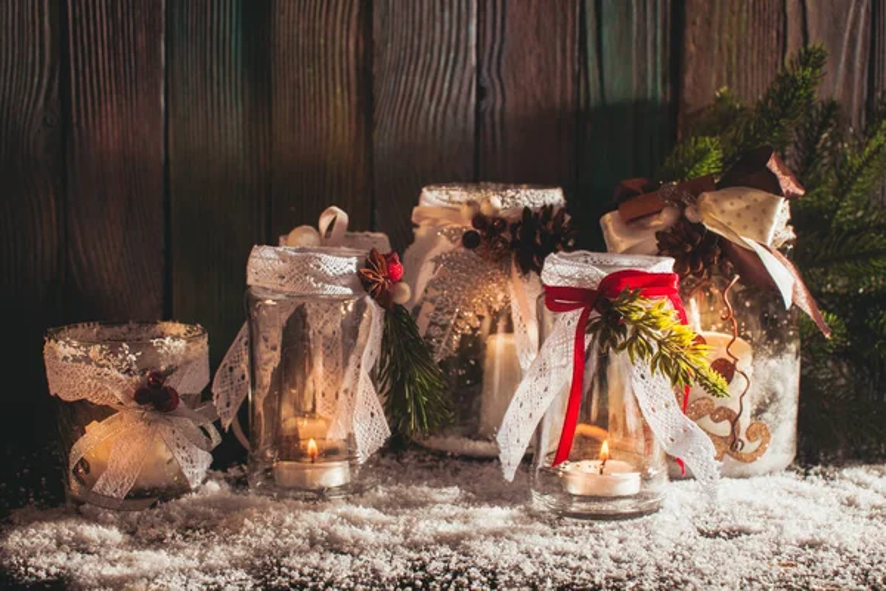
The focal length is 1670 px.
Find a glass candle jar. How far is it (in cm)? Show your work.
Position in the image: (476, 302)
Edges: (476, 183), (476, 455)
Apparent size = 455 - 183 = 272 px
Real size ~ 15.3 cm
Depth = focal length * real size / apparent size = 1670 * 15.3 / 272 = 93.9 cm
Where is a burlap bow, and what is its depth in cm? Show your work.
Position in the image: (724, 216)
Edges: (617, 195), (792, 237)
Apparent size = sqrt((792 - 617)**2 + (237 - 195)**2) = 180 px
Real size ~ 9.5 cm
Depth = focal length * real size / apparent size = 1670 * 9.5 / 180 = 88.1 cm
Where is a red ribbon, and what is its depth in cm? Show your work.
Position in the image: (586, 306)
Edges: (554, 464), (634, 271)
Apparent size = sqrt((634 - 554)**2 + (464 - 271)**2) = 209 px
Real size ~ 10.3 cm
Depth = focal length * real size / apparent size = 1670 * 10.3 / 209 = 82.3 cm
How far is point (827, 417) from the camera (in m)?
0.982
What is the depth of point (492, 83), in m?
1.020
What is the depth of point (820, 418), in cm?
98.5
